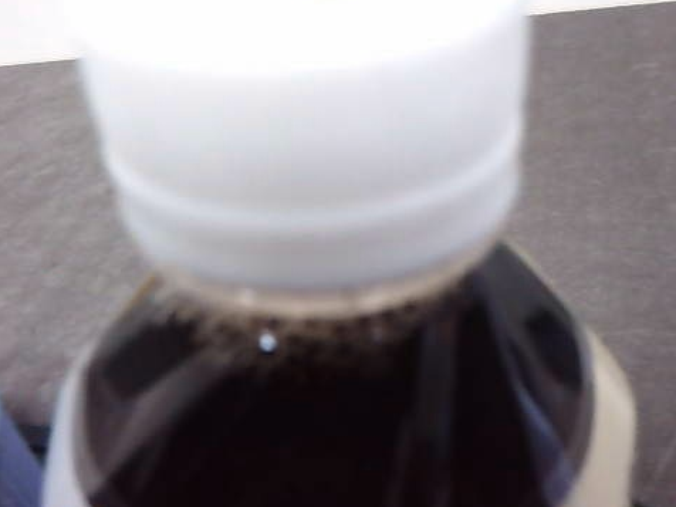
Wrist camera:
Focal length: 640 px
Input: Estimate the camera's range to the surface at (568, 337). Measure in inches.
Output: Approximately 10.8 in.
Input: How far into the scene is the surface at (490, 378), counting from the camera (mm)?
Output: Approximately 205 mm.
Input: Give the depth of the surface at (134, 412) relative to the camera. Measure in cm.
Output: Approximately 16.0 cm.
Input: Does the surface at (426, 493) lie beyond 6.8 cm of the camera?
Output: Yes.
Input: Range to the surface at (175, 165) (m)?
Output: Approximately 0.240 m.
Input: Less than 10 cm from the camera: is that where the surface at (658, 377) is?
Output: No.
